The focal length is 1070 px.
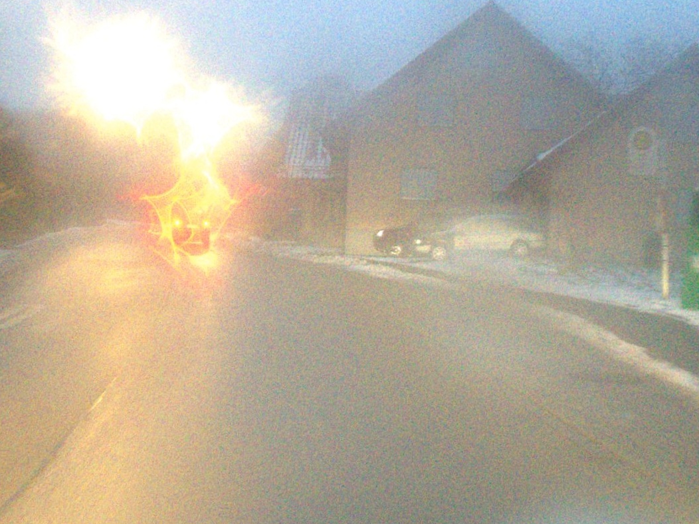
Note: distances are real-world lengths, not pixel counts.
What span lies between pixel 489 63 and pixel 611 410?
33697 mm

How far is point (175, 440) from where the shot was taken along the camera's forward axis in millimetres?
7531

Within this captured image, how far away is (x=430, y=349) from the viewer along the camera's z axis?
12933 mm

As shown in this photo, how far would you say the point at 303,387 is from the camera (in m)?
9.97

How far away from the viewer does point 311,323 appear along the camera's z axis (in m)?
15.8

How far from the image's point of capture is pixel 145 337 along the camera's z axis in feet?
45.4

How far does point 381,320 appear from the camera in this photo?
16.8m

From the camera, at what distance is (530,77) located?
41420 mm

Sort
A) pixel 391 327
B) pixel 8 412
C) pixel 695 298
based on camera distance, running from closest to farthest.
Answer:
pixel 8 412 → pixel 391 327 → pixel 695 298

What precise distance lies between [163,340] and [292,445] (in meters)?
6.23

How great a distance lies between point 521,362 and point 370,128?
1192 inches

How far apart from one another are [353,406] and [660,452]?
8.54 feet

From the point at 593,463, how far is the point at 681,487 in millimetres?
742

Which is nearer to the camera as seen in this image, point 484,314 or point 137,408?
point 137,408

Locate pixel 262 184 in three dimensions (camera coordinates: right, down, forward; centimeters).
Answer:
(-433, -369, 5356)

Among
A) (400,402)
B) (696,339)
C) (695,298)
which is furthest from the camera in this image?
(695,298)

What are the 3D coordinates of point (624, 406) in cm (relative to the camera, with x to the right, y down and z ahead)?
(232, 116, 915)

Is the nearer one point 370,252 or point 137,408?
point 137,408

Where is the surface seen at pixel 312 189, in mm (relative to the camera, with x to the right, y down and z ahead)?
(-1738, -3234, 50285)

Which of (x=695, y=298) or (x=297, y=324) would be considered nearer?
(x=297, y=324)

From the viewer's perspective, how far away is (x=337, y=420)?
8370 mm

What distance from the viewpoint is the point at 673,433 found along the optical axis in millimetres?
7955

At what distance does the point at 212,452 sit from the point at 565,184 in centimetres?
2944
